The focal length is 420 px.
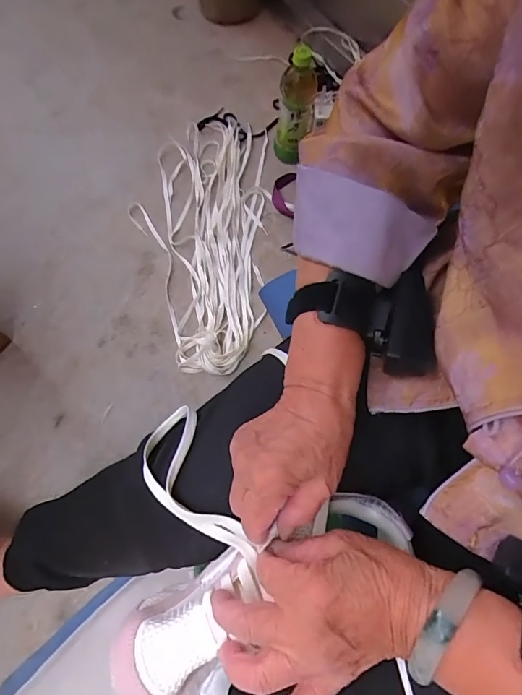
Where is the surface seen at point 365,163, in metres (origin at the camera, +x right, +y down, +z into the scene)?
(0.066, -0.117, 0.270)

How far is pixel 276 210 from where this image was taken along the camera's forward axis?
876 millimetres

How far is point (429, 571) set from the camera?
24.6 cm

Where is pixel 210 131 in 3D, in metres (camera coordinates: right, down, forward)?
(-0.114, -0.492, 0.964)

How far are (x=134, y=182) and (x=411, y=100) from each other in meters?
0.79

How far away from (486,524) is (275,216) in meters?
0.72

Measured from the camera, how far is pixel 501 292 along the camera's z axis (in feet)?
0.72

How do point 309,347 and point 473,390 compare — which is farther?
point 309,347

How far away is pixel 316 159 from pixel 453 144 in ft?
0.28

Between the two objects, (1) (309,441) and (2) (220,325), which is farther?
(2) (220,325)

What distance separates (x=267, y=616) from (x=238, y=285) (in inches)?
24.35

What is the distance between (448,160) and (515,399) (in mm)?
156

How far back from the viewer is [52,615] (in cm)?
60.4

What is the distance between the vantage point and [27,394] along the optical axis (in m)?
0.72

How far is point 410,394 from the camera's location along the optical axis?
30.8cm

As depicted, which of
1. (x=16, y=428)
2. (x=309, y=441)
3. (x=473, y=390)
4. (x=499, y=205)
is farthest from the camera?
(x=16, y=428)

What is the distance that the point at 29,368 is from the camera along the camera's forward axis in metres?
0.73

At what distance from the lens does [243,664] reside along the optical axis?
252 mm

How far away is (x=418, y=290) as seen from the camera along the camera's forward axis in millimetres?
315

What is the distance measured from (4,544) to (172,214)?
0.65m

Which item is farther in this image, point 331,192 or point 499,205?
point 331,192

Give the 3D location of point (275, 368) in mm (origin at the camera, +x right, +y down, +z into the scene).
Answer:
(12, 18, 359)

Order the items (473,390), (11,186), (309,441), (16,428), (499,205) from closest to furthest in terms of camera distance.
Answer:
(499,205)
(473,390)
(309,441)
(16,428)
(11,186)
